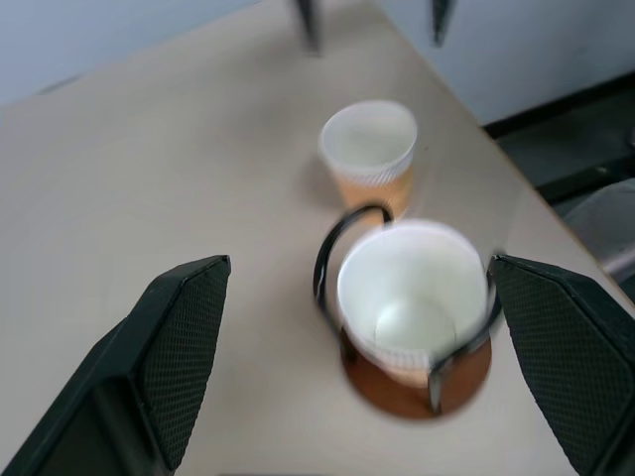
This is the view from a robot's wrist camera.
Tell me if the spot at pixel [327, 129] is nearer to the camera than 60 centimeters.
Yes.
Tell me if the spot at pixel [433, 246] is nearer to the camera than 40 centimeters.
Yes.
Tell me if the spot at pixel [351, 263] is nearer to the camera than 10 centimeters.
No.
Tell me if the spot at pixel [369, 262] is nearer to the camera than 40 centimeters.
Yes.
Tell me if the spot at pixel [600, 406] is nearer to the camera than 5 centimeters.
No.
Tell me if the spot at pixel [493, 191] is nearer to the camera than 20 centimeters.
No.
